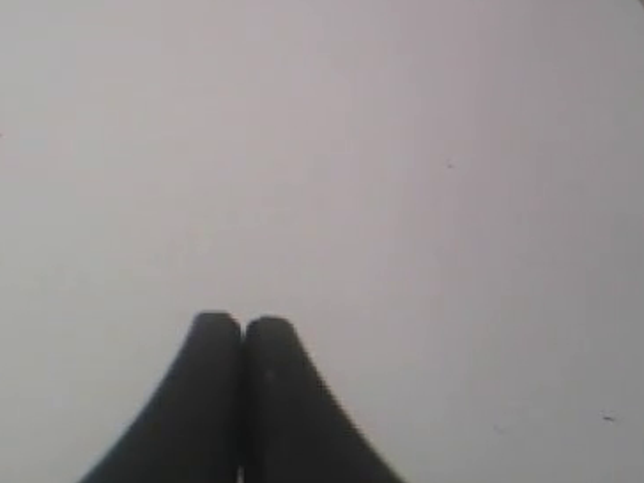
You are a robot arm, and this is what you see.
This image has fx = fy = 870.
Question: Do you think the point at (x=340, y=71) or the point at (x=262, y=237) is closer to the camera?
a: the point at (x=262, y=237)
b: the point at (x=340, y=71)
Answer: a: the point at (x=262, y=237)

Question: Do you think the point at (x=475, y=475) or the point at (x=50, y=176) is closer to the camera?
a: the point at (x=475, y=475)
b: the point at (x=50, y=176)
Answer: a: the point at (x=475, y=475)

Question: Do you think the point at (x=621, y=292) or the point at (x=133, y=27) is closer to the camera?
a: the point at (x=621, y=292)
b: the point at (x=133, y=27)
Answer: a: the point at (x=621, y=292)

